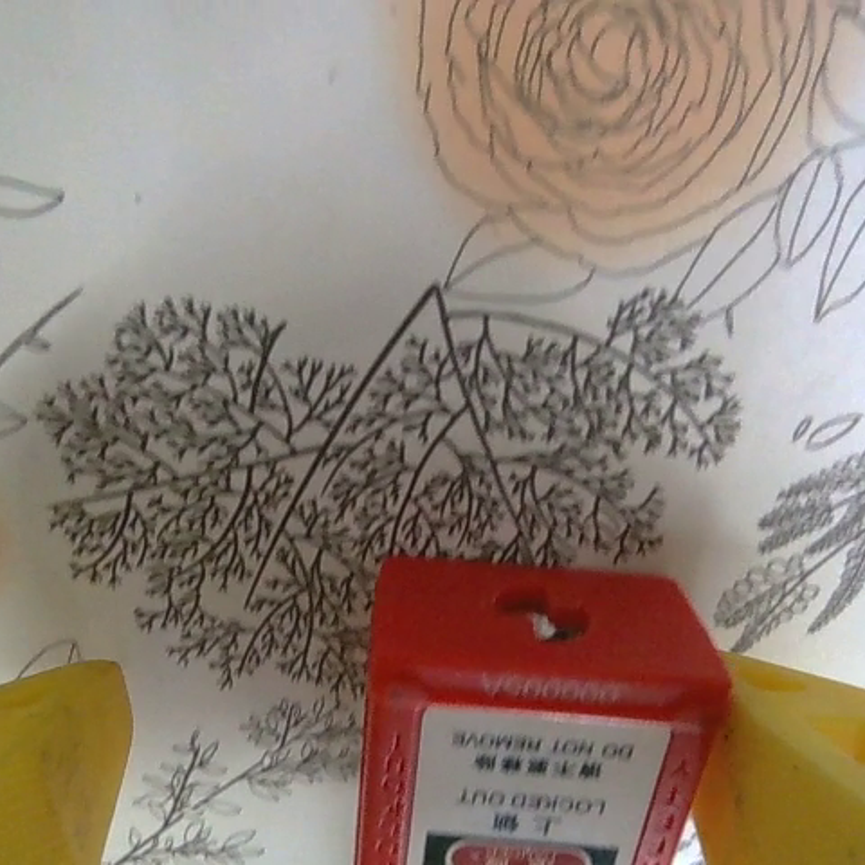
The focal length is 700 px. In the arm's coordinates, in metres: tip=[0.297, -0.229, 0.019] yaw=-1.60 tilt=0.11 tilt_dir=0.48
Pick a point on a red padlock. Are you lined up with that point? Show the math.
Red padlock: at (537, 721)
Where the gripper would land: (394, 690)
Gap right in the picture ≈ 0.016 m
Gap up in the picture ≈ 0.009 m (as if seen from straight overhead; perspective puts the point's pixel below the landing spot)
Picture right, in the arm's axes = (cos(yaw), sin(yaw)) = (cos(-1.60), sin(-1.60)) = (-0.029, -1.000)
Picture up, in the arm's axes = (-sin(yaw), cos(yaw)) = (1.000, -0.029)
Move = gap right × picture right + gap up × picture up = 0.016 × (-0.029, -1.000) + 0.009 × (1.000, -0.029) = (0.009, -0.016) m
Target = tip + move = (0.297, -0.229) + (0.009, -0.016) = (0.306, -0.245) m
Distance to move = √(0.009² + (-0.016)²) = 0.018 m
Lined up (within 0.02 m)? 0.018 < 0.02, so yes
